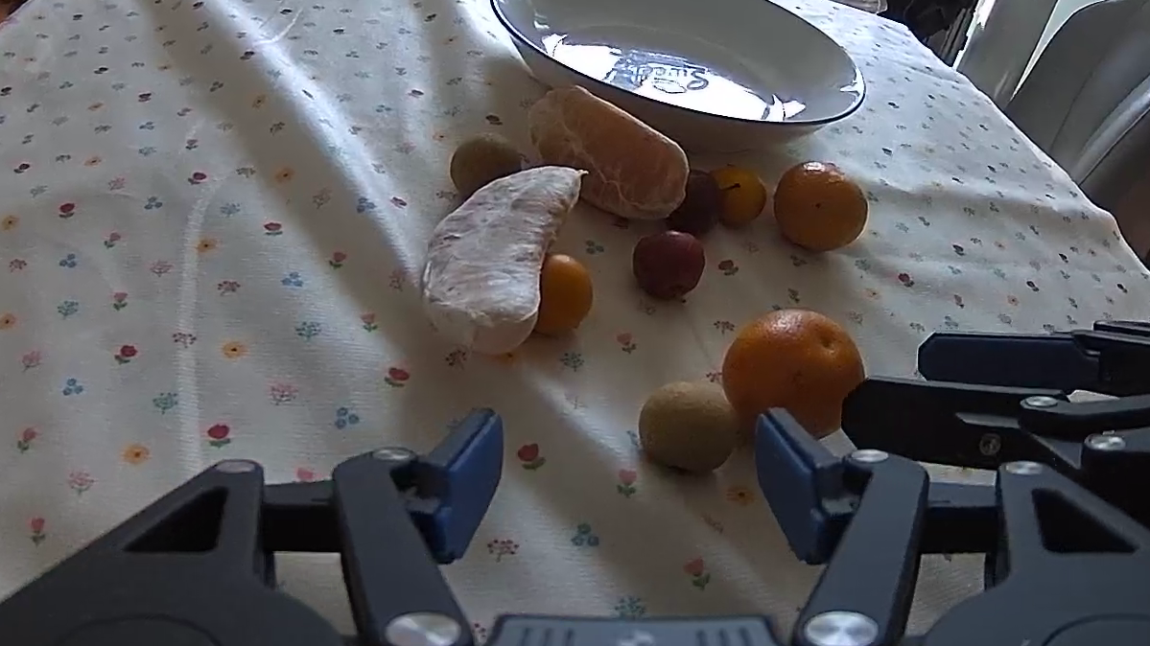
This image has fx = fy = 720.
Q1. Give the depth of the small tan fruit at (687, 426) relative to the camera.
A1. 19.3 centimetres

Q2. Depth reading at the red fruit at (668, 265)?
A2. 24.7 centimetres

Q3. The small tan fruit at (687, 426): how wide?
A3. 2.9 centimetres

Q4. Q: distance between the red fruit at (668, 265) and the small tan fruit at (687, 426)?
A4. 6.9 centimetres

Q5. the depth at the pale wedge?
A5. 21.1 centimetres

